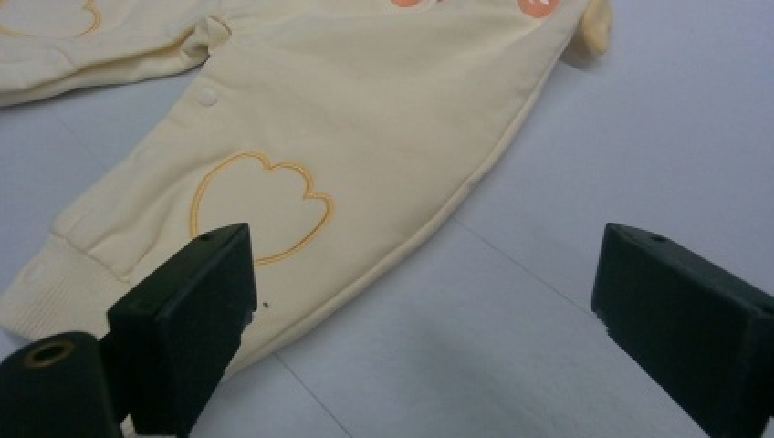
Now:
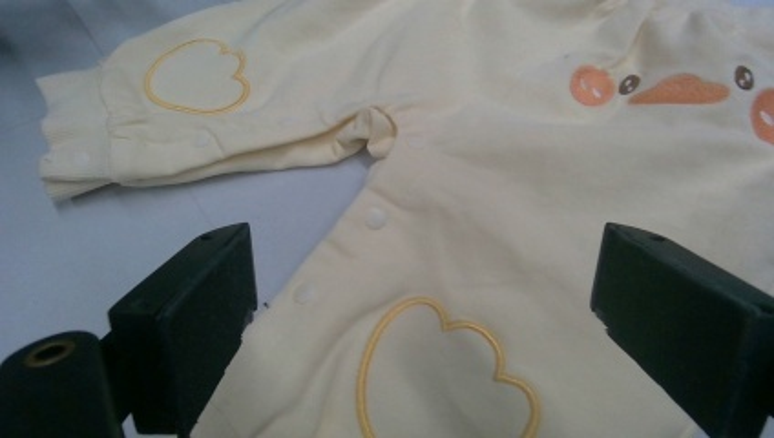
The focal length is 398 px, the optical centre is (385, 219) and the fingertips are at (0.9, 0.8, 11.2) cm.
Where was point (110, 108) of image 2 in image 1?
out of view
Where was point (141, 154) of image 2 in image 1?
out of view
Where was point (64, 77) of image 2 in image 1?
out of view
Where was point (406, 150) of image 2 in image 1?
[237, 46]
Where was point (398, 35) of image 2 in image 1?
out of view
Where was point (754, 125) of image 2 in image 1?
[520, 3]
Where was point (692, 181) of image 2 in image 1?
[471, 47]
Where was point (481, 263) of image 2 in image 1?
[298, 122]
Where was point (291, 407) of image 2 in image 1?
[126, 228]
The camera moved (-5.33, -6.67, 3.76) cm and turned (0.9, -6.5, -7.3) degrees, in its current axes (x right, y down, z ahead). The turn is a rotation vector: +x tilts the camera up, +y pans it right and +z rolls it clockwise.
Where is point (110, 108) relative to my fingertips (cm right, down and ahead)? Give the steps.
Same point in image 1: out of view, so can't triangulate
Depth by eye ≈ 20.6 cm
Right of the camera ≈ -14.4 cm
Down from the camera ≈ -5.8 cm
From the fingertips = (right, down, depth) - fingertips = (-14.4, -5.8, 20.6) - (0.9, 0.8, 11.2) = (-15.3, -6.6, 9.4) cm
Would closing now pinch that exact spot? no
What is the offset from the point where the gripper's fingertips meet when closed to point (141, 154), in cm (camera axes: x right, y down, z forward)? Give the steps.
Same point in image 1: out of view, so can't triangulate
Depth by eye ≈ 19.2 cm
Right of the camera = (x - centre x) · depth / focal length = (141 - 385) · 19.2 / 398 = -11.8 cm
Down from the camera = (y - centre y) · depth / focal length = (154 - 219) · 19.2 / 398 = -3.1 cm
From the fingertips = (right, down, depth) - fingertips = (-11.8, -3.1, 19.2) - (0.9, 0.8, 11.2) = (-12.7, -3.9, 8.0) cm
Would closing now pinch that exact spot? no
